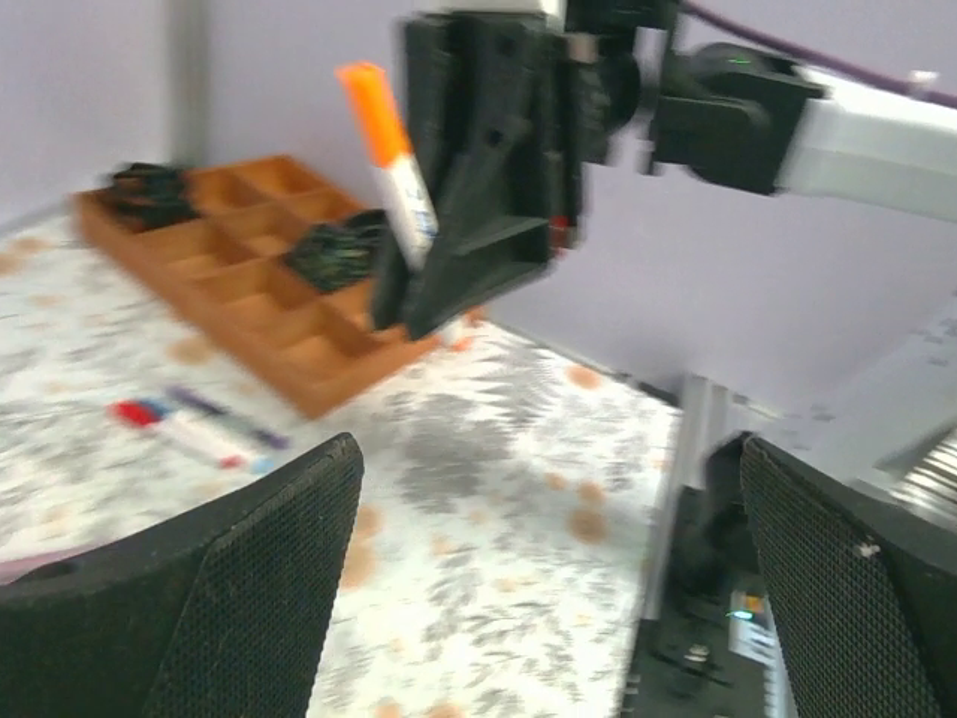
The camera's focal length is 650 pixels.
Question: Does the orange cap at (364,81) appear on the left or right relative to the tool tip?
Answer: left

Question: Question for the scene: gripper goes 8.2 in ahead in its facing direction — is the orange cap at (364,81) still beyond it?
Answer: No

